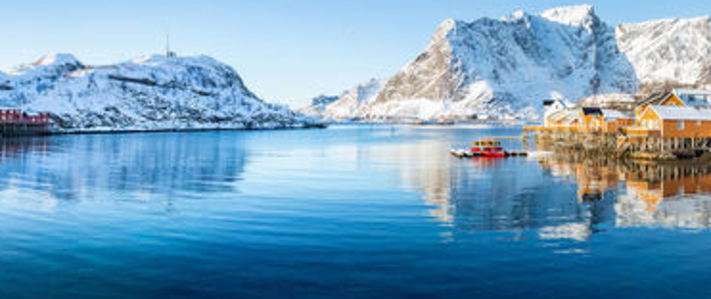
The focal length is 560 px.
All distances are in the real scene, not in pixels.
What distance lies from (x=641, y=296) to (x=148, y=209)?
24.1m

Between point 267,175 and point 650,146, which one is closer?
point 267,175

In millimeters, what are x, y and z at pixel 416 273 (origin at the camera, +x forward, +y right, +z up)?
(18287, 1945, -3965)

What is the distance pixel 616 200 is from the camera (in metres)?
36.0

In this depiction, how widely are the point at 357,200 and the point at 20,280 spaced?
69.4ft

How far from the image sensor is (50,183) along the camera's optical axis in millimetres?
43095

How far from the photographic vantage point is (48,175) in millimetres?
49001

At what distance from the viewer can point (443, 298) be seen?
1592 cm

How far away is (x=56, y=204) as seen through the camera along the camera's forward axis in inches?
1263

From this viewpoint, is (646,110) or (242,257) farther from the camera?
(646,110)

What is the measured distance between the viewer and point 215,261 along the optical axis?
1947 cm

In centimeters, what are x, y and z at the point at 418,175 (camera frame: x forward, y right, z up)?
(5220, 579, -236)

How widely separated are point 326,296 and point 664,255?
43.8ft

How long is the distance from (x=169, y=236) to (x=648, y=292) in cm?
1768

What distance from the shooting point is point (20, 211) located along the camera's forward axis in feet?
96.0

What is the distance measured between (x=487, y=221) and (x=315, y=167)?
34.1m

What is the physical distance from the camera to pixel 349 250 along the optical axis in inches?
839

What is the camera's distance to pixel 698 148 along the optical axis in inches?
2629

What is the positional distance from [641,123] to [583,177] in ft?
97.5

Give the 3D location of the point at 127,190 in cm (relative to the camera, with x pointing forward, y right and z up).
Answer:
(3910, -1623, -292)

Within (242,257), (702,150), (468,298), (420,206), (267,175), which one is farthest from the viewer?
(702,150)

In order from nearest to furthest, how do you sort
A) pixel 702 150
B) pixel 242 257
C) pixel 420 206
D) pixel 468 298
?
pixel 468 298 → pixel 242 257 → pixel 420 206 → pixel 702 150

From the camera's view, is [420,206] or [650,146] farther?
[650,146]
